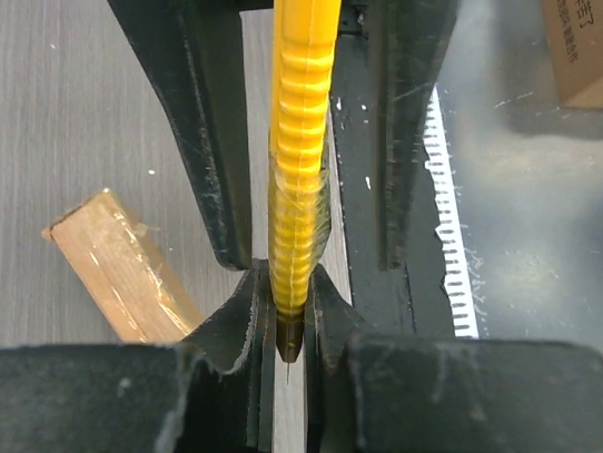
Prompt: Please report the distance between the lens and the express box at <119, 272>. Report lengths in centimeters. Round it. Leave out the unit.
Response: 32

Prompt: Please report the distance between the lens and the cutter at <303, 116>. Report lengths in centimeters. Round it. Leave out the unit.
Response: 7

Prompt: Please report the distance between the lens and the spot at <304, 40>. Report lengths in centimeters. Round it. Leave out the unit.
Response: 7

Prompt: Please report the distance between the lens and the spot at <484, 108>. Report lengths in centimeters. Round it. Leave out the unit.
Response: 51

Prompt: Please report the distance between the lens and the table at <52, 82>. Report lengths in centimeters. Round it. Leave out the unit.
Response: 44

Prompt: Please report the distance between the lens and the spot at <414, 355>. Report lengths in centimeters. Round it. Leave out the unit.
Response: 4

